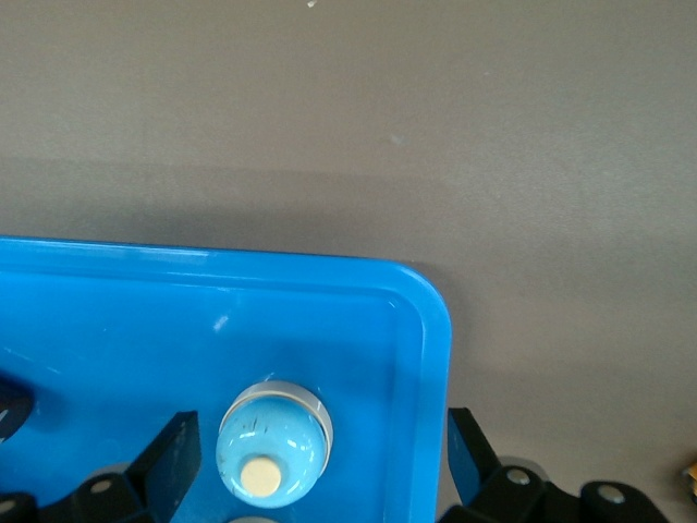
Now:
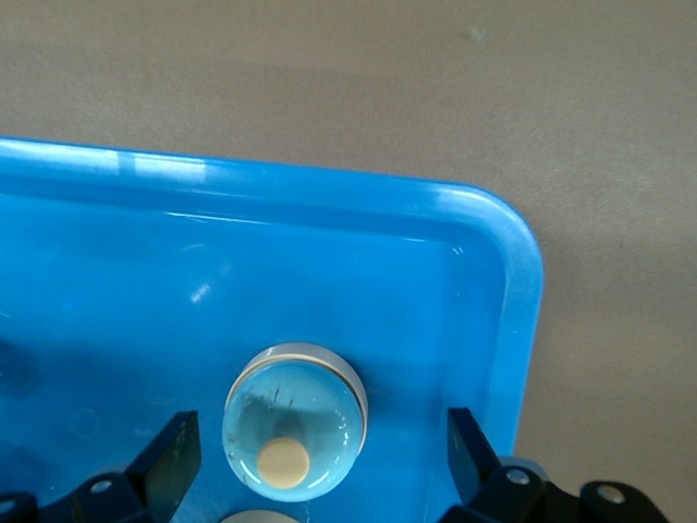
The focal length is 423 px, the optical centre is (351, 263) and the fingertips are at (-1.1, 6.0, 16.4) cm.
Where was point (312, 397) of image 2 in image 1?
[283, 425]
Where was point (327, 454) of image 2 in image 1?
[296, 469]
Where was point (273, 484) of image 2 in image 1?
[255, 494]
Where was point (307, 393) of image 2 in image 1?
[279, 422]
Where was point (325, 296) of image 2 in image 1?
[294, 344]
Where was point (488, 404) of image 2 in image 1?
[417, 425]
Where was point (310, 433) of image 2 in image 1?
[282, 453]
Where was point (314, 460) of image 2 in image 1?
[285, 474]
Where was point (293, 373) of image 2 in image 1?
[268, 406]
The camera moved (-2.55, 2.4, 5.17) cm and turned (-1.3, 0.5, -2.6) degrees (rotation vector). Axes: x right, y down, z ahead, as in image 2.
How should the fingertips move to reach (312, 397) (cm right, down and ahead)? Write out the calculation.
Same point in image 1: (283, 425)
Lens distortion: small
Corrected for the turn = (283, 425) rotated by (1.3, -0.5, 2.6) degrees = (273, 411)
Disparity in x = 273 − 312 = -39 px
Pixels from centre = 273 − 351 = -78 px
Depth = (focal length × move right − pixels from centre × move ahead) ÷ disparity = (423 × (-2.55) − (-78) × 5.17) ÷ (-39) = (-1078.65 − (-403.26)) ÷ (-39) = -675.39 ÷ (-39) = 17.3 cm
Right of the camera = (x − centre x) × depth ÷ focal length = (312 − 351) × 17.3 ÷ 423 = -1.6 cm
Down from the camera = (y − centre y) × depth ÷ focal length = (397 − 263) × 17.3 ÷ 423 = 5.5 cm
Offset = (right, down, depth) − fingertips = (-1.6, 5.5, 17.3) − (-1.1, 6.0, 16.4) = (-0.5, -0.5, 0.9) cm
Between the fingers? maybe
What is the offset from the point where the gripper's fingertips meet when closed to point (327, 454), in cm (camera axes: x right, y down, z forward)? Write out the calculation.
Same point in image 1: (296, 469)
Lens distortion: small
Corrected for the turn = (296, 469) rotated by (1.3, -0.5, 2.6) degrees = (284, 455)
Disparity in x = 284 − 327 = -43 px
Pixels from centre = 284 − 351 = -67 px
Depth = (focal length × move right − pixels from centre × move ahead) ÷ disparity = (423 × (-2.55) − (-67) × 5.17) ÷ (-43) = (-1078.65 − (-346.39)) ÷ (-43) = -732.26 ÷ (-43) = 17.0 cm
Right of the camera = (x − centre x) × depth ÷ focal length = (327 − 351) × 17.0 ÷ 423 = -1.0 cm
Down from the camera = (y − centre y) × depth ÷ focal length = (454 − 263) × 17.0 ÷ 423 = 7.7 cm
Offset = (right, down, depth) − fingertips = (-1.0, 7.7, 17.0) − (-1.1, 6.0, 16.4) = (0.1, 1.7, 0.6) cm
Between the fingers? no
